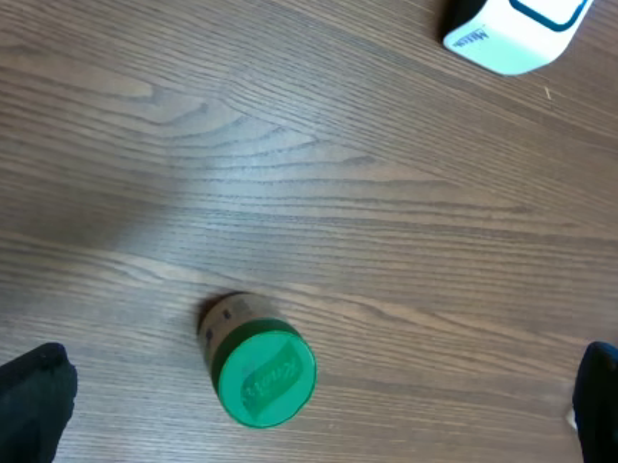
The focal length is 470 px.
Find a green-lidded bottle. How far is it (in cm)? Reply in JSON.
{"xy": [261, 362], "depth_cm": 28.9}
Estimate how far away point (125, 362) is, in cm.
34.5
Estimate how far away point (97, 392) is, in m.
0.34
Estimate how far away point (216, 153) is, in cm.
35.1
